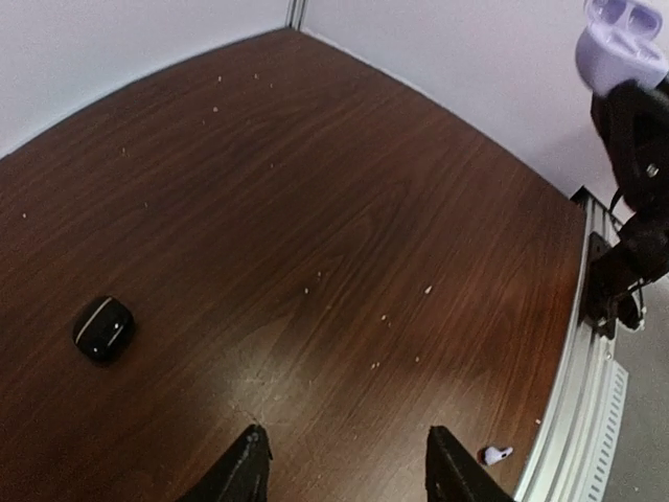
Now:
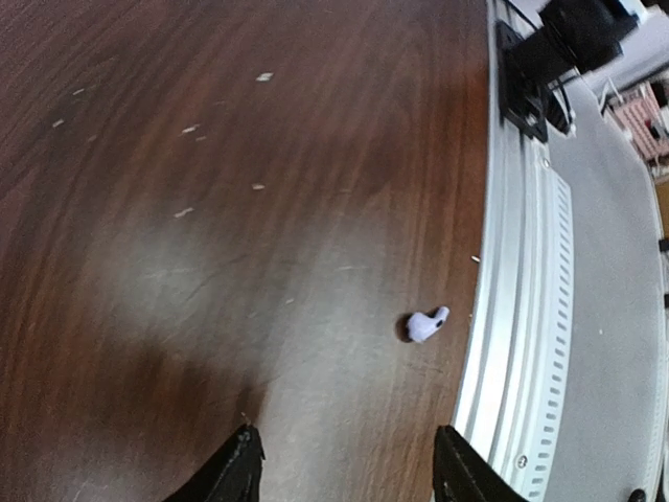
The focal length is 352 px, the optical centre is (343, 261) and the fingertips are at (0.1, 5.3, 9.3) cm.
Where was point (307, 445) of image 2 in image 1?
out of view
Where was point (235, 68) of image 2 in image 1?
[413, 281]
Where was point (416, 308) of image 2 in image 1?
[492, 444]
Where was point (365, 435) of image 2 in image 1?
out of view
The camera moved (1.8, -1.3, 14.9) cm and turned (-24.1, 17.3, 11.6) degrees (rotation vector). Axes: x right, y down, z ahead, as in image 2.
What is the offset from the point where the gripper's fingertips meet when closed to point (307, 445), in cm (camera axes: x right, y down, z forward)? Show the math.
In image 1: out of view, so can't triangulate
Depth: about 15.9 cm
Right of the camera: about -1.8 cm
Down from the camera: about 9.1 cm
From the fingertips = (right, down, depth) - fingertips = (-1.8, 9.1, 15.9) - (0.1, 5.3, 9.3) = (-1.9, 3.8, 6.6) cm
Would the fingertips close on that exact spot? no
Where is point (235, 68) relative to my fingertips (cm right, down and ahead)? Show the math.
In image 1: (413, 281)
Lens distortion: too large to triangulate
Depth: about 18.8 cm
Right of the camera: about -6.7 cm
Down from the camera: about -11.9 cm
From the fingertips = (right, down, depth) - fingertips = (-6.7, -11.9, 18.8) - (0.1, 5.3, 9.3) = (-6.8, -17.2, 9.5) cm
Would the fingertips close on that exact spot? no
